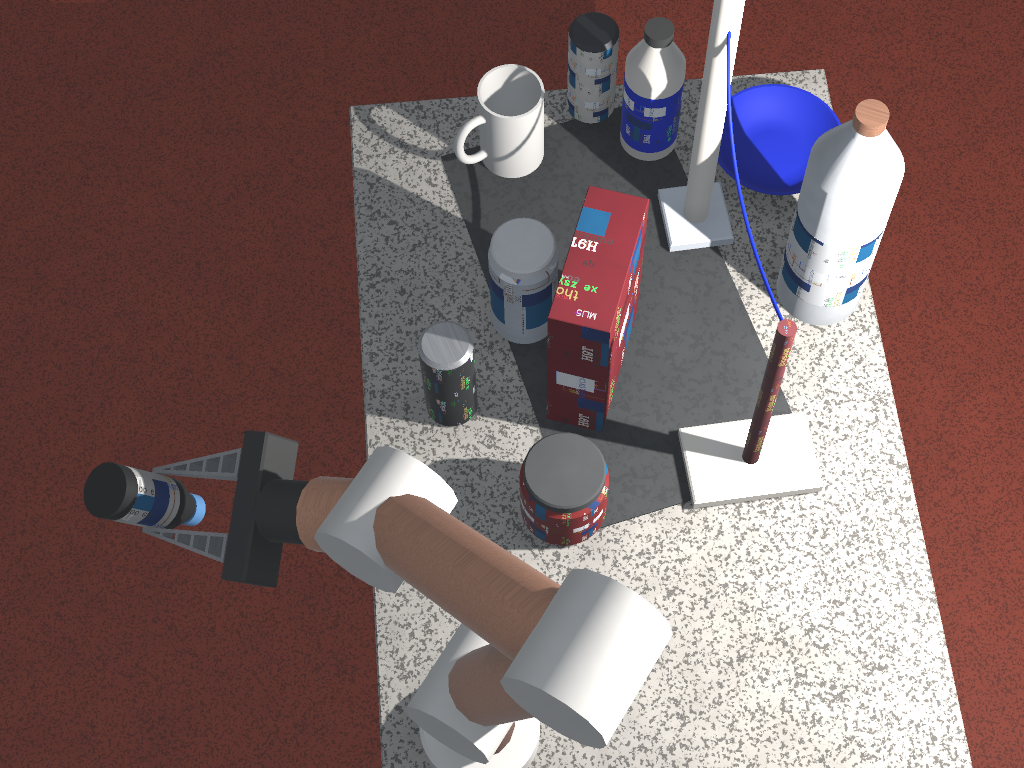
As for the bottle seen at column 140, row 498 and the can seen at column 592, row 67, the farther away is the can.
